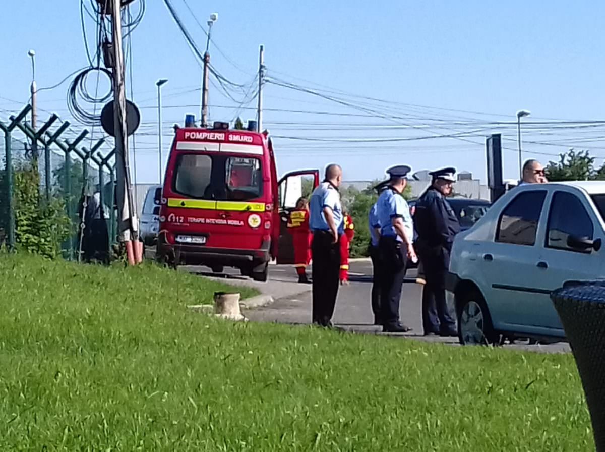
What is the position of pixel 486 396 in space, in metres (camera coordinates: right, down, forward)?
(1.09, 1.01, 6.62)

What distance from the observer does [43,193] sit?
56.9 feet

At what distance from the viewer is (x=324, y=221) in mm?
11594

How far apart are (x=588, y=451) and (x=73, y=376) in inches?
122

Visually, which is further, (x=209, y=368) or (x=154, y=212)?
(x=154, y=212)

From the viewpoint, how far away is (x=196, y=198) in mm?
19875

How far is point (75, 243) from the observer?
66.0 ft

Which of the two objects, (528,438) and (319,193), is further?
(319,193)

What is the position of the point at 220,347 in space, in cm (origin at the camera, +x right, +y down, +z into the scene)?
(-60, 89, 818)

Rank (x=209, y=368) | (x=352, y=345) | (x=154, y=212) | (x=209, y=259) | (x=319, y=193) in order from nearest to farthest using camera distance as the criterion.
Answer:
1. (x=209, y=368)
2. (x=352, y=345)
3. (x=319, y=193)
4. (x=209, y=259)
5. (x=154, y=212)

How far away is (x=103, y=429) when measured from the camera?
5434 mm

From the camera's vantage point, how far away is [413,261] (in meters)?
11.8

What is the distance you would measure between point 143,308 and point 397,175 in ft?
10.9

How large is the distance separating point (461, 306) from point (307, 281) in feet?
36.3

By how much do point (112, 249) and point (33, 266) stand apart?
404 cm

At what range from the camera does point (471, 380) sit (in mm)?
7199

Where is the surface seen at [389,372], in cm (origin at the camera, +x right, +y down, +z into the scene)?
(58, 96, 741)

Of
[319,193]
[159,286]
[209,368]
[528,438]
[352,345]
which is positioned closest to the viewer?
[528,438]

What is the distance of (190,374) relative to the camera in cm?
694

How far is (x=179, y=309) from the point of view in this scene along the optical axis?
1143 centimetres

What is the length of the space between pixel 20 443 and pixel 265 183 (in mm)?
14868

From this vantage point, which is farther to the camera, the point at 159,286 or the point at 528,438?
the point at 159,286

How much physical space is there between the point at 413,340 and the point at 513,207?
1.51 meters
